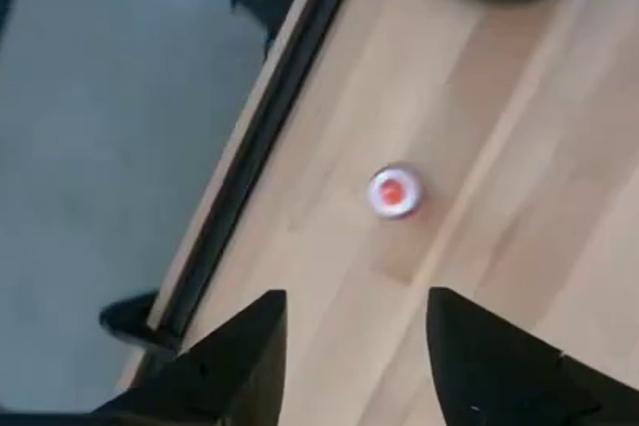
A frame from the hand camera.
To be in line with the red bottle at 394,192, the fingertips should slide 49 millimeters to the right.
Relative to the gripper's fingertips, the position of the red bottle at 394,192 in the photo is higher.
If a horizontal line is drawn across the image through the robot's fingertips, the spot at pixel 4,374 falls below it.
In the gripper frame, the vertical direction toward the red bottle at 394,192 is down.
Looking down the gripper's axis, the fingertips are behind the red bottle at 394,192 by 284 millimeters.
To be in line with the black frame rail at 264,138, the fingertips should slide 53 millimeters to the left.
